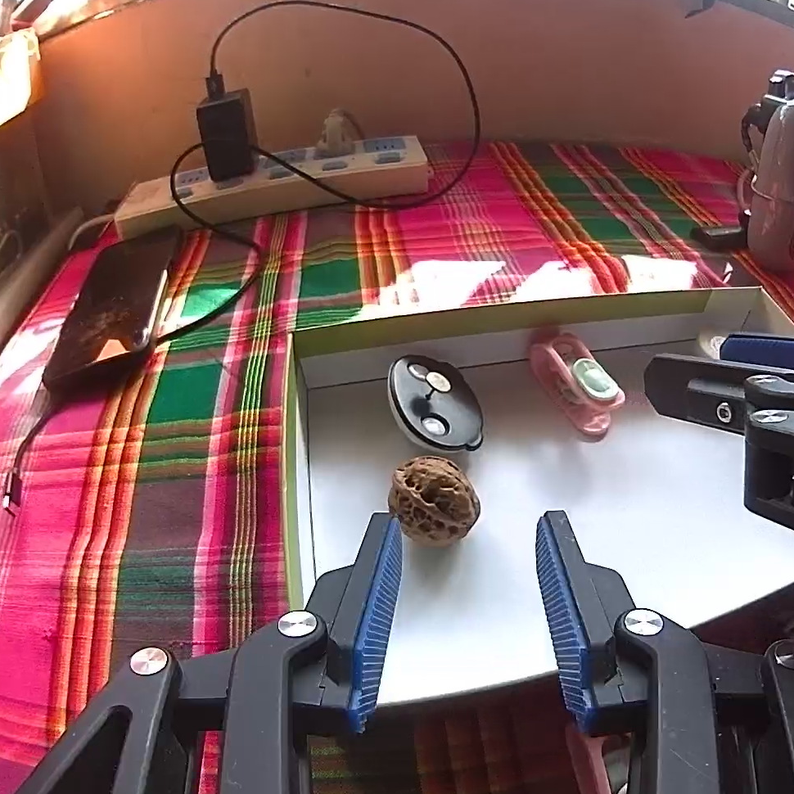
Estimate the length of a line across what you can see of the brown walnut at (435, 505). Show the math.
Real size: about 3.1 cm
Opposite edges: (408, 461), (458, 540)
Size in the image = sqrt((458 - 408)^2 + (540 - 461)^2) = 93 px
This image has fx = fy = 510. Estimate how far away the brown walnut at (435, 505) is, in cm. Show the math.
Distance = focal length * real size / size in the image = 510 * 3.1 / 93 = 17.0 cm
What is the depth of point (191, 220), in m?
0.327
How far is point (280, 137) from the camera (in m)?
0.415
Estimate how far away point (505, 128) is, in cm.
45.7
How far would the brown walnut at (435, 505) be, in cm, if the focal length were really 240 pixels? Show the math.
Distance = focal length * real size / size in the image = 240 * 3.1 / 93 = 8.0 cm
